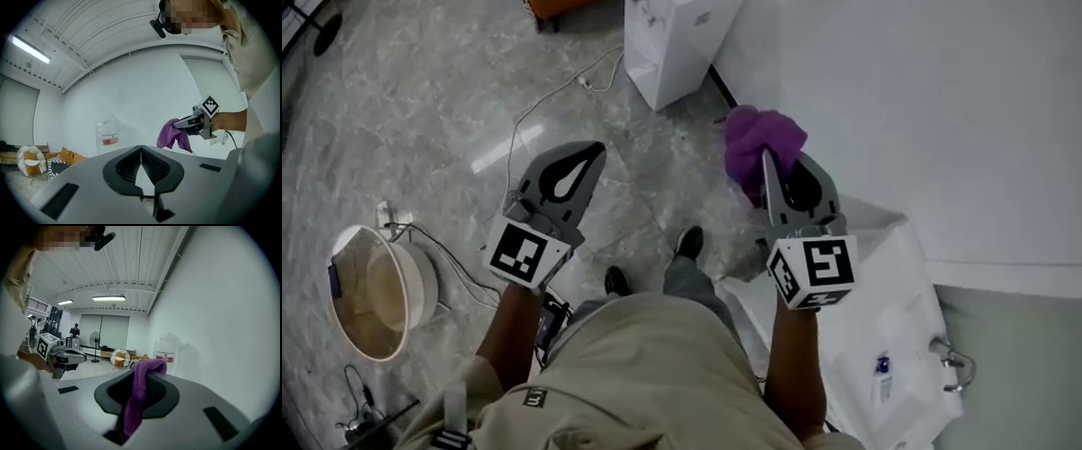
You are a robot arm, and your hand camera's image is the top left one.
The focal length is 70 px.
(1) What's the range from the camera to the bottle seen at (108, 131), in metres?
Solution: 0.622 metres
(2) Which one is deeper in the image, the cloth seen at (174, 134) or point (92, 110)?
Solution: Point (92, 110)
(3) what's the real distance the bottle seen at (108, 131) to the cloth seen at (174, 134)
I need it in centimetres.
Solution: 61.2 centimetres
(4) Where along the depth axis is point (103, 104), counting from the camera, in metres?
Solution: 1.071 metres
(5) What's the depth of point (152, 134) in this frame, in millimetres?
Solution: 786 millimetres
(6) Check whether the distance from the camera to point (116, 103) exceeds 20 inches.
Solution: Yes
